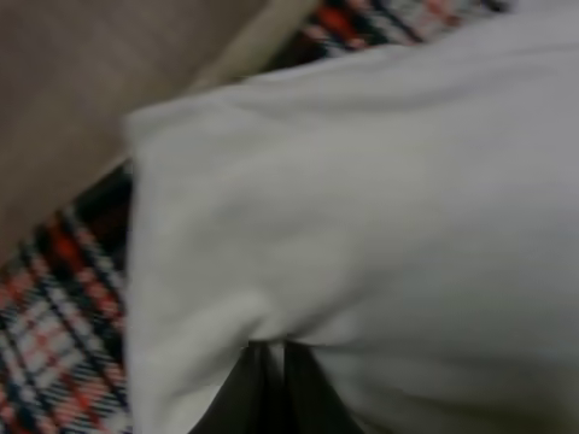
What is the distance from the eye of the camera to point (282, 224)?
0.109m

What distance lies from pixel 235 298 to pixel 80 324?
4.6 centimetres

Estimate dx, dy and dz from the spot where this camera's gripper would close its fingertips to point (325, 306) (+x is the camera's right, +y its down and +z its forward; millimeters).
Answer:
(11, -10, 10)

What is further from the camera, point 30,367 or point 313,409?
point 30,367

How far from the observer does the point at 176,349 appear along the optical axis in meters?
0.106

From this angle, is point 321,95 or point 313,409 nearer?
point 313,409

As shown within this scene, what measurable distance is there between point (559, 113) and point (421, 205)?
48mm

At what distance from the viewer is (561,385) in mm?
102

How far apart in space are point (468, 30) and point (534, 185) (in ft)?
0.154

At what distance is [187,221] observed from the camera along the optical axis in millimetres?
110

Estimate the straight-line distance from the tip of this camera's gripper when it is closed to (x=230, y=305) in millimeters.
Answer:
21

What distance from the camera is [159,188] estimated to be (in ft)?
0.363

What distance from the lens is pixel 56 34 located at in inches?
7.10

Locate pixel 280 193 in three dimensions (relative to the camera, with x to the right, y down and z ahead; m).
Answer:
(-0.003, -0.007, 0.109)

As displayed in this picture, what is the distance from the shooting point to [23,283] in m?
0.114

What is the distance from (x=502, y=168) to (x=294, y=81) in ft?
0.207

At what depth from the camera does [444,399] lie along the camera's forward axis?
0.103 m

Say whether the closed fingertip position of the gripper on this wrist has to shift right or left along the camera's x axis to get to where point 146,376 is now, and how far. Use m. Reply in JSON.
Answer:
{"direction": "left", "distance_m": 0.037}

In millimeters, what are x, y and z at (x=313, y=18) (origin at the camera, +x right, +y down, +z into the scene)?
(7, -59, 116)

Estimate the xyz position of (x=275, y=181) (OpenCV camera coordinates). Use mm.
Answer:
(-4, -10, 109)

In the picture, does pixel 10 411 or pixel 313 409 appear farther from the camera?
pixel 10 411

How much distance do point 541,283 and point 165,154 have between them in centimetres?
10.8

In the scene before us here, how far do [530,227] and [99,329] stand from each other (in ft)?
0.404

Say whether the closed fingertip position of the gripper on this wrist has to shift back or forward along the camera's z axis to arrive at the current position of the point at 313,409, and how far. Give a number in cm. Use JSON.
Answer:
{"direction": "back", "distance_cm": 3.3}

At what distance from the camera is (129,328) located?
110 mm
